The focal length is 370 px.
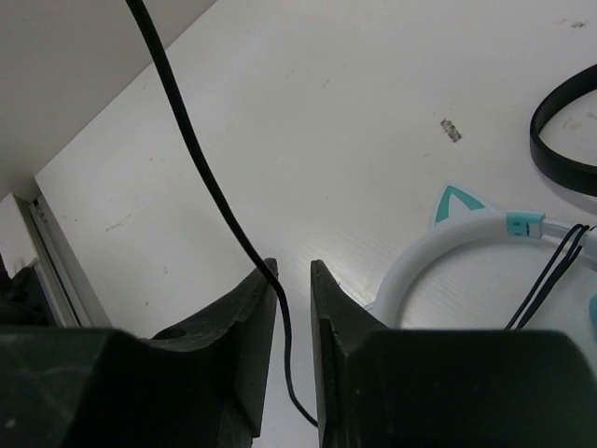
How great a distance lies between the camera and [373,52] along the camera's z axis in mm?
451

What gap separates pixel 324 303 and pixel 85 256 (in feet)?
1.567

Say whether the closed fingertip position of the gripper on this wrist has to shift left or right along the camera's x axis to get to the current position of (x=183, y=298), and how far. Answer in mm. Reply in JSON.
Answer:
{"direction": "left", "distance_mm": 123}

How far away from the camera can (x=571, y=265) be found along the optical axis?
0.261m

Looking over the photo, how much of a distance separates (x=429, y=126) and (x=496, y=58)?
0.105 m

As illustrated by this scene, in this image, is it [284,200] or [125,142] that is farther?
[125,142]

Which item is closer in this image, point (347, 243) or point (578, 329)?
point (578, 329)

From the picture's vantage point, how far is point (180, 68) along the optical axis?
1.983ft

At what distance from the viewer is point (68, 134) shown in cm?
62.0

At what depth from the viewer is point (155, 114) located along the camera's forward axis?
0.569 m

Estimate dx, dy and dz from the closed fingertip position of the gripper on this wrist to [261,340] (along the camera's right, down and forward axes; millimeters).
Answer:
(-7, 14, -49)

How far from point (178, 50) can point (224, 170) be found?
32.5cm

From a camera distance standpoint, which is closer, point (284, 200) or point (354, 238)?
point (354, 238)

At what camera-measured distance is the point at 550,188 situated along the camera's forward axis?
29.7 cm

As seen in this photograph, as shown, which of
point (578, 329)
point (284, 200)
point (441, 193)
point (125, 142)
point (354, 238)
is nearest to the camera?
point (578, 329)

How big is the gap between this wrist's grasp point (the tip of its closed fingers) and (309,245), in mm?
207

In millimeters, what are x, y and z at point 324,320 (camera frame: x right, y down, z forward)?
(4, 23, 85)

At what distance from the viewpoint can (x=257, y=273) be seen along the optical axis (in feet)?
0.403

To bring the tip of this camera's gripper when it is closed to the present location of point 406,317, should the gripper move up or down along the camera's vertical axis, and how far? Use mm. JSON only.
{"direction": "down", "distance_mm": 57}

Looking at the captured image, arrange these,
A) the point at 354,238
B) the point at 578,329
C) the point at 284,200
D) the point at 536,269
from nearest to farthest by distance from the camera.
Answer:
the point at 578,329, the point at 536,269, the point at 354,238, the point at 284,200

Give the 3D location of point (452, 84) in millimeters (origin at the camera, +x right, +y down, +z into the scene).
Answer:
(154, -144, 384)

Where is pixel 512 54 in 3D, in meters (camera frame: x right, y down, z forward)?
(0.212, -0.172, 0.373)

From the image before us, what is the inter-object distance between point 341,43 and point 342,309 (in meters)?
0.470

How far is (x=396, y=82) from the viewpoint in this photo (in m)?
0.414

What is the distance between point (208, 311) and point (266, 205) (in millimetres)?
311

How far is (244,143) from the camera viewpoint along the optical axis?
46.0 cm

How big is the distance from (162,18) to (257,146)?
370mm
